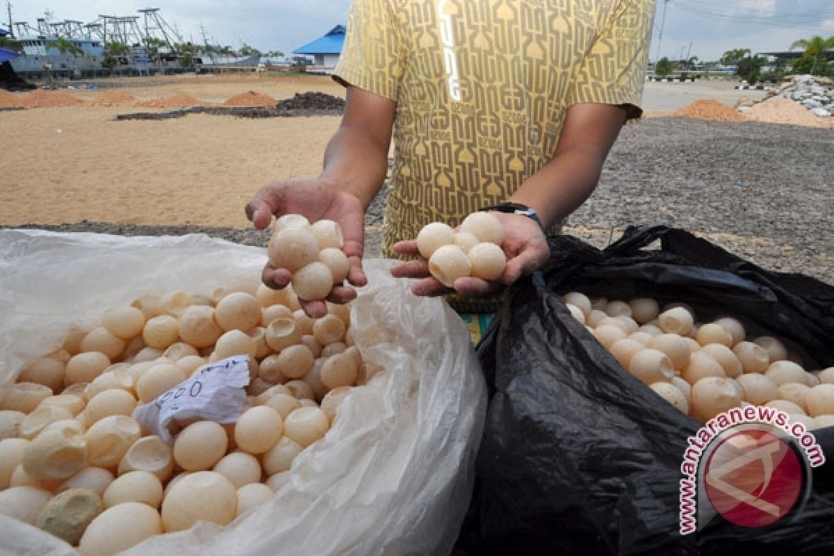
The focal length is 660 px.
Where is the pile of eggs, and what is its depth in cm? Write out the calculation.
Location: (463, 249)
Opposite edges: (420, 251), (500, 246)
Apparent size = sqrt((500 - 420)^2 + (251 - 246)^2) = 80 px
Actual size: about 8.6 cm
Distance = focal length * actual size / apparent size = 660 * 8.6 / 80 = 71.0 cm
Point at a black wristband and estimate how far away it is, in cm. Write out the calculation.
Location: (517, 211)
Opposite edges: (481, 208), (541, 218)
Apparent size = sqrt((541 - 481)^2 + (218 - 208)^2) = 61 px
Actual size: about 7.0 cm
Distance = focal length * actual size / apparent size = 660 * 7.0 / 61 = 75.7 cm
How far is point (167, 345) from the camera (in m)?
0.857
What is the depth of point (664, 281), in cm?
82.4
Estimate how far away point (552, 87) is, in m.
0.922
